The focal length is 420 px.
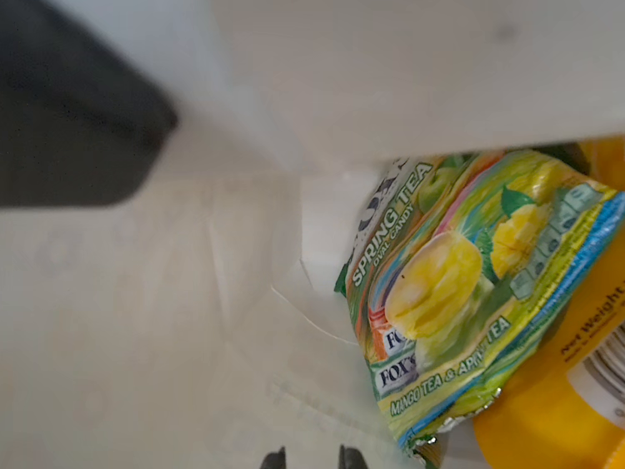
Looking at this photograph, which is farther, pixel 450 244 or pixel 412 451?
pixel 412 451

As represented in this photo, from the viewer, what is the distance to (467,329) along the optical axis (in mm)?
173

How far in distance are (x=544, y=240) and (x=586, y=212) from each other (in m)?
0.016

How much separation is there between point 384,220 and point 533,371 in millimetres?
106

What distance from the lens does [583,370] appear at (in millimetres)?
140

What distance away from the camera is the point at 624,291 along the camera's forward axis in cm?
13.1

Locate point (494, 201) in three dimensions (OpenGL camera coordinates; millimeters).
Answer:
(72, 12, -167)

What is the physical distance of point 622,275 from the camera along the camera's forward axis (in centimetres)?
13.2

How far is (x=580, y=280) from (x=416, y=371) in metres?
0.078

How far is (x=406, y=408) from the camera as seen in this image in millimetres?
192

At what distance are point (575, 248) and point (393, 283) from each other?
8.3 cm

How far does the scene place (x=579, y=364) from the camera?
0.463ft

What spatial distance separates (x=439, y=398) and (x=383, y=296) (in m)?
0.051

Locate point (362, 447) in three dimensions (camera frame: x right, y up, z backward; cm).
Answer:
(2.6, -10.4, -22.0)

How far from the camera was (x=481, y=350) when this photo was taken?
0.535ft

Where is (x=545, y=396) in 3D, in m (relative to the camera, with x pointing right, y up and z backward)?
(0.083, -0.054, -0.150)

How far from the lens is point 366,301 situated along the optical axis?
0.226 metres

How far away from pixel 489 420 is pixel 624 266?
76mm

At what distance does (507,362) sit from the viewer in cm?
15.6
